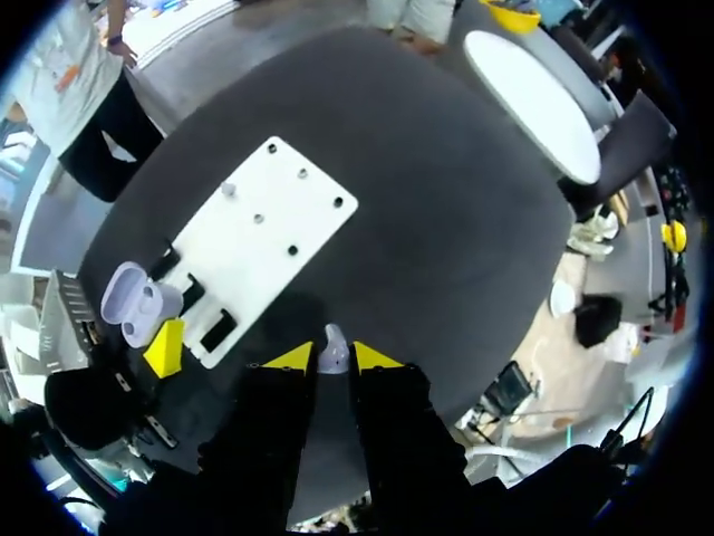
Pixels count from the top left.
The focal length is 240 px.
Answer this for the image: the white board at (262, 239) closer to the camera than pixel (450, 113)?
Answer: Yep
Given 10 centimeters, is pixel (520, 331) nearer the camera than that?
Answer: Nope
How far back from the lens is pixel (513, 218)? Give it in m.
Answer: About 0.301 meters
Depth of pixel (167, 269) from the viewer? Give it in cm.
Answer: About 24.8 centimeters
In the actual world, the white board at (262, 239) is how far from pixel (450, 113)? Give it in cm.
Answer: About 36.5 centimeters
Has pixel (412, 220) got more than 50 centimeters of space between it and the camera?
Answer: Nope
